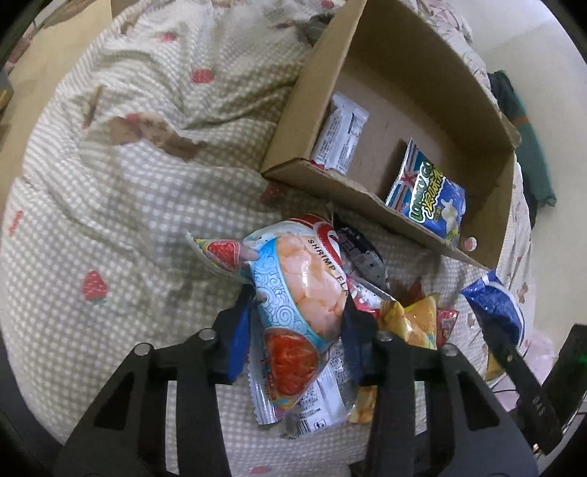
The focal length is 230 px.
Estimate the camera's range to point [231, 137]. A rough figure will do.
=> 161 millimetres.
what depth is point [230, 159] at
A rough figure will do.
=> 158 millimetres.
What is the direct line distance between point [273, 172] and point [161, 301]? A rough figure will do.
=> 115 millimetres.
I need the actual distance from point [200, 72] to point [231, 137], not the on-screen one. A rough figure will do.
=> 86 millimetres.
Estimate how far from the lens point [414, 196] is. A rough figure will do.
=> 213 millimetres.
How far are point [414, 196] and point [230, 159] from each other? A rough figure will do.
=> 184 millimetres.
